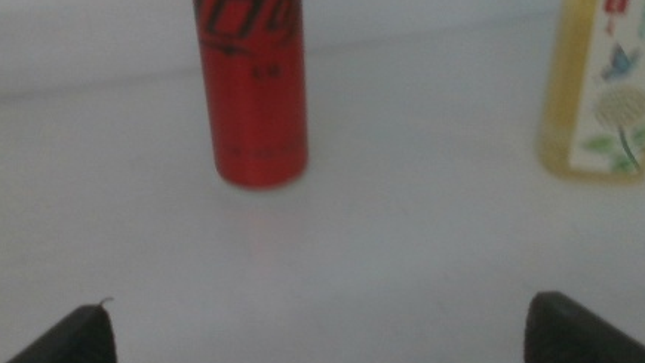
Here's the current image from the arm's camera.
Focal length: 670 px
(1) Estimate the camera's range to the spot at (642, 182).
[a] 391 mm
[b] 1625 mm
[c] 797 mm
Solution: a
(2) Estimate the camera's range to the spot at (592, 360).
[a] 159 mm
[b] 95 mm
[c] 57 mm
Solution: b
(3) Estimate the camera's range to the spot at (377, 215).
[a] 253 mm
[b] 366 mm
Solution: b
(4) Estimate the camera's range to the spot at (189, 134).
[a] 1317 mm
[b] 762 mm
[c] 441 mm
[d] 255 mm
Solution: c
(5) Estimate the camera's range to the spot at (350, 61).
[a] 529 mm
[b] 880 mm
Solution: a
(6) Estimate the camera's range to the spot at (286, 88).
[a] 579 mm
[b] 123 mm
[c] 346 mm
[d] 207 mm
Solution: c
